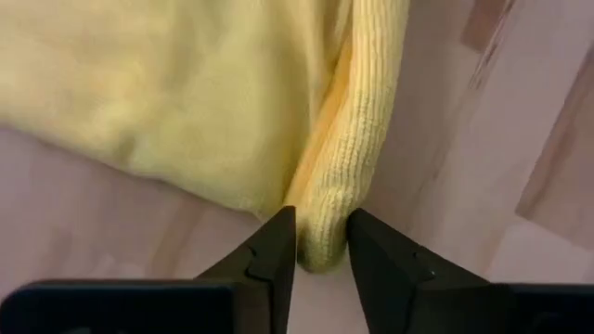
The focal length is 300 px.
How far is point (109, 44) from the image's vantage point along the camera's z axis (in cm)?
11.2

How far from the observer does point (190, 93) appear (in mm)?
115

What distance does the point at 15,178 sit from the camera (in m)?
0.114

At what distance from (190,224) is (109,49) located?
2.89 inches

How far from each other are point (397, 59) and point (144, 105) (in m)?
0.092

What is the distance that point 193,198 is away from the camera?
11.8 cm

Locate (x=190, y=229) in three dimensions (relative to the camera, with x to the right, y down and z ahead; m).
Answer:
(-0.043, 0.024, 0.118)

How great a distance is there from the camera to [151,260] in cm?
11.9

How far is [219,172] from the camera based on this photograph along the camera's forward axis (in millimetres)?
112

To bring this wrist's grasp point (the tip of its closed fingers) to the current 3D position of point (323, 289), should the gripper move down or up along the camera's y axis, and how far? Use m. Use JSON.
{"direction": "down", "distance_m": 0.032}

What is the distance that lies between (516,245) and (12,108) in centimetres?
21.0

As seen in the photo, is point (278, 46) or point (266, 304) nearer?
point (266, 304)

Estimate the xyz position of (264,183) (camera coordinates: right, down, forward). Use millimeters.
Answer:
(-13, 5, 114)

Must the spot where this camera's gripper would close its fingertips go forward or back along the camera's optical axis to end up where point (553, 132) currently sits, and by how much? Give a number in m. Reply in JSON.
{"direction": "forward", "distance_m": 0.023}

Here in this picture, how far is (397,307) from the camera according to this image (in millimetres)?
66

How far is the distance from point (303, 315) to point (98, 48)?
5.23 inches

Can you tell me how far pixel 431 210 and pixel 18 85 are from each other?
0.167 m

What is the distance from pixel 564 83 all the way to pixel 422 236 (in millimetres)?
93

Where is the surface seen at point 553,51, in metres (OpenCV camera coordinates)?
(0.113, -0.052, 0.132)

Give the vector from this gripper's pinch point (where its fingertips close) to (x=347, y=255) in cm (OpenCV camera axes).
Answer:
(1.0, 1.7, 1.6)

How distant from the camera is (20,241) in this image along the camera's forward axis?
0.116 m

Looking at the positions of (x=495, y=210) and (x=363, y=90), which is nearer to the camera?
(x=363, y=90)

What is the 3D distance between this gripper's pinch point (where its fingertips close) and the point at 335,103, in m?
0.043

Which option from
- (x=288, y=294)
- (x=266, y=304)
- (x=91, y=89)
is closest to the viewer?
(x=266, y=304)

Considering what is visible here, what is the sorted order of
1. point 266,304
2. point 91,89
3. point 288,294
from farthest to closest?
point 91,89
point 288,294
point 266,304

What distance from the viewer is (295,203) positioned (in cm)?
10.9
